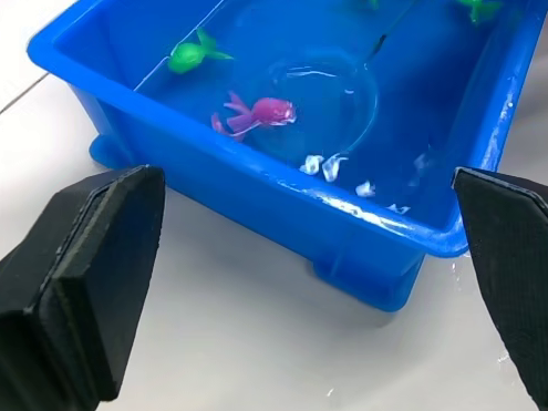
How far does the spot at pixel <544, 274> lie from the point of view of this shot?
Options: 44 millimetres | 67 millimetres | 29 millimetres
67 millimetres
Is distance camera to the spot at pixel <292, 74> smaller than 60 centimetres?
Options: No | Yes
Yes
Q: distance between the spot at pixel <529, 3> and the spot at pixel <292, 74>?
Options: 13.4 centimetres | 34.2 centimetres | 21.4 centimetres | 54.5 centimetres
13.4 centimetres
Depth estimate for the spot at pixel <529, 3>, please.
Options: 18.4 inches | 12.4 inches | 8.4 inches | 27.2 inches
8.4 inches
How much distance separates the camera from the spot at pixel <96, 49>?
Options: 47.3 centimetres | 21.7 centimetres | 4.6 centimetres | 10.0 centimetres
21.7 centimetres
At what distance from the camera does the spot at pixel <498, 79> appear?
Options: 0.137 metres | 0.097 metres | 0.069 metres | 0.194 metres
0.194 metres
